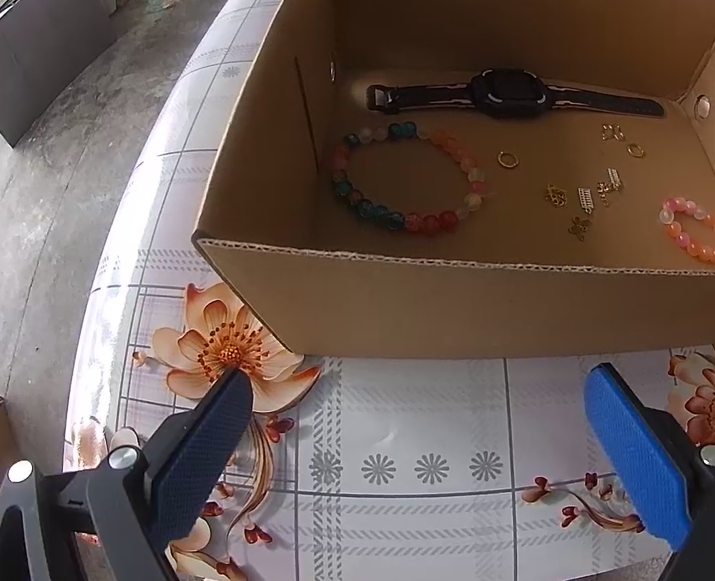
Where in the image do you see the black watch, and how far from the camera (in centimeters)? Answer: (510, 94), 24 cm
